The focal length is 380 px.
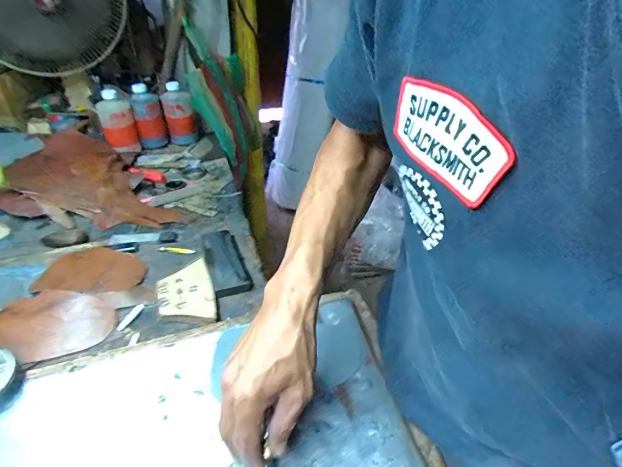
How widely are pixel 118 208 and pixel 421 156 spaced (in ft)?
2.258

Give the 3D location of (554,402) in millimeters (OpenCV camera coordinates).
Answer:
(125, 86, 193)

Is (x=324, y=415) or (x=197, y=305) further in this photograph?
(x=197, y=305)

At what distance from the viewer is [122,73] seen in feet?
4.269

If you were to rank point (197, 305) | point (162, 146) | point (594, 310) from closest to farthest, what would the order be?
1. point (594, 310)
2. point (197, 305)
3. point (162, 146)

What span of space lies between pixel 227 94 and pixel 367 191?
760 mm

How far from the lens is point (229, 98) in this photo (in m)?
1.035

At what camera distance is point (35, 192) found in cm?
73.7

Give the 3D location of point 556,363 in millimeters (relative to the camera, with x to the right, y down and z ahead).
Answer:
(118, 62, 180)

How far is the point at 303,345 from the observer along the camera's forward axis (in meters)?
0.312

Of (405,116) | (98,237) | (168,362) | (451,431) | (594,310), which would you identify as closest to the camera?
(594,310)

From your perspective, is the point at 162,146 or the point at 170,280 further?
the point at 162,146

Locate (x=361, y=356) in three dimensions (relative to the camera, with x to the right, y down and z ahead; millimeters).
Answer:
(57, 138, 424)

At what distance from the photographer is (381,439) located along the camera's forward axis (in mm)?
358

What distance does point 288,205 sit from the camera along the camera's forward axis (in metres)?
2.239

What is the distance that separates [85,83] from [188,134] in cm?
30.4

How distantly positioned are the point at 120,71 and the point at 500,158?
141.9 centimetres

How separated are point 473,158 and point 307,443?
0.303 metres

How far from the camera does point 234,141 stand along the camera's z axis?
1.041m

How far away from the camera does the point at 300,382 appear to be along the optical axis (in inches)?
12.10

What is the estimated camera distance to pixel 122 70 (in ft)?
4.190

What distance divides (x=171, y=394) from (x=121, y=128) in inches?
28.05

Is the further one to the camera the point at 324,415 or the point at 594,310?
the point at 324,415
